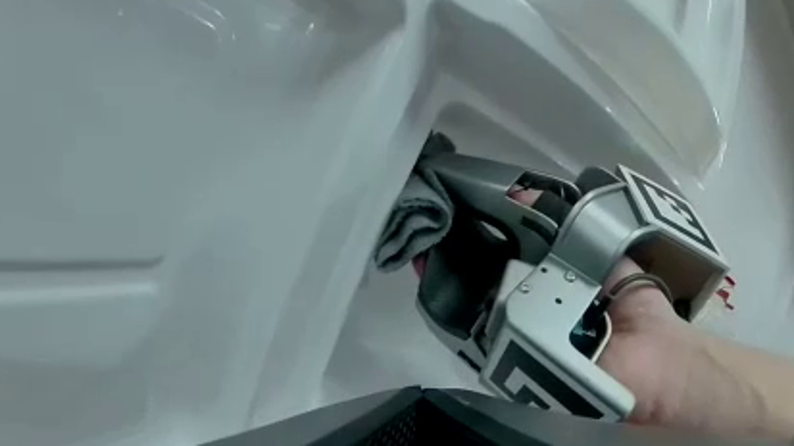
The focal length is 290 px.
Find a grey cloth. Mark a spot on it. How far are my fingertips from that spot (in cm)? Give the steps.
Where the fingertips would meet: at (448, 375), depth ≈ 11.0 cm
Grey cloth: at (420, 216), depth ≈ 16.8 cm
Ahead = object depth - fingertip depth = 16.8 - 11.0 = 5.8 cm
Right of the fingertips ≈ -1.3 cm
Down from the fingertips ≈ -6.8 cm
Distance = √(ahead² + right² + down²) = √(5.8² + (-1.3)² + (-6.8)²) = 9.0 cm
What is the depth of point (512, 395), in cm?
11.9
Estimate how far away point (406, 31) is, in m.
0.115
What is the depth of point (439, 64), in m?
0.150
